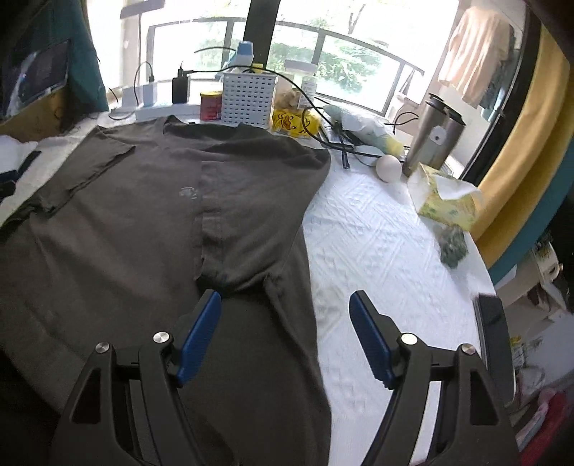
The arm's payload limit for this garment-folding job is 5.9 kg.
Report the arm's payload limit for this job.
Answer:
The arm's payload limit for this job is 5.9 kg.
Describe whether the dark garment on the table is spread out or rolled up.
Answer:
Mostly spread out, with a sleeve folded over
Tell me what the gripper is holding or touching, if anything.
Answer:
The gripper does not appear to be holding anything; its jaws are open and empty.
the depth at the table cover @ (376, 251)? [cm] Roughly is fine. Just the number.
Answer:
23
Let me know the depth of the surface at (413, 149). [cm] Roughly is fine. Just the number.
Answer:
33
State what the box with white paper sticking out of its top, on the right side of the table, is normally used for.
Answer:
It is normally used for holding and dispensing tissues.
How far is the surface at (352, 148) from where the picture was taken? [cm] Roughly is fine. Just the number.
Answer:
37
